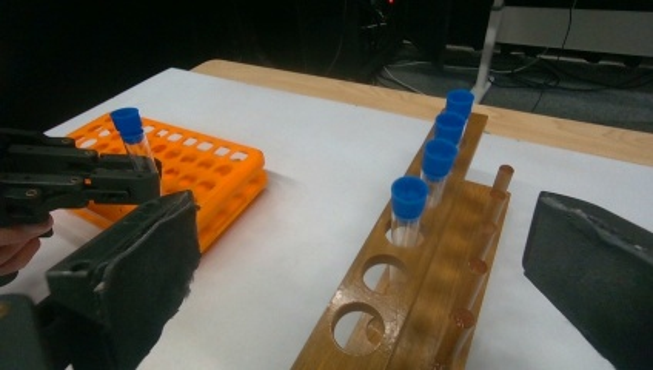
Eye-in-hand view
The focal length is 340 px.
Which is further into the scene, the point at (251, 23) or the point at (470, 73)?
The point at (470, 73).
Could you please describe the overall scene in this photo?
A robot gripper's dark jaws reach over a table covered with a white sheet, where a wooden rack holds several clear tubes with blue caps. To the left, another dark gripper holds a similar tube near an orange rack. The background is dark, with some cables on the floor.
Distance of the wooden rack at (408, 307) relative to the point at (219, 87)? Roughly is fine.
50 centimeters.
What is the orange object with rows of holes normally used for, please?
Holding test tubes upright
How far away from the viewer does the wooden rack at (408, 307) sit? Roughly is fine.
15 centimeters.
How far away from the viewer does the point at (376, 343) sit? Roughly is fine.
21 centimeters.
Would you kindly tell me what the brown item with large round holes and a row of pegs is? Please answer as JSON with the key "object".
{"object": "wooden test tube rack"}
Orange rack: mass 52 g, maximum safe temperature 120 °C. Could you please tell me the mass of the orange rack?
52 g
